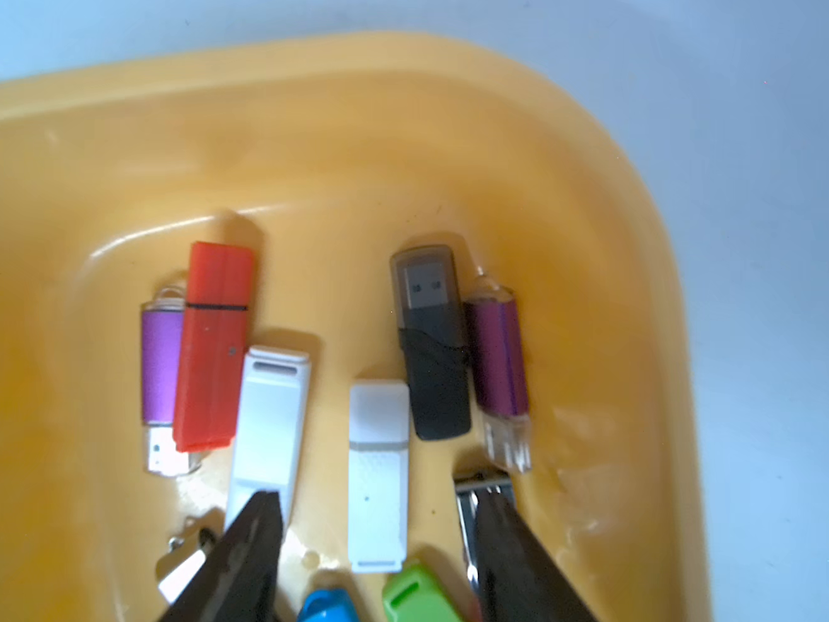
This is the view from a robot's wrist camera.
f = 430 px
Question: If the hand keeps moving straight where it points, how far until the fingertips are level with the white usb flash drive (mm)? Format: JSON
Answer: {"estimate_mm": 25}

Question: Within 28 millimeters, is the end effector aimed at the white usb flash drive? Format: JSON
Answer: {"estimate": true}

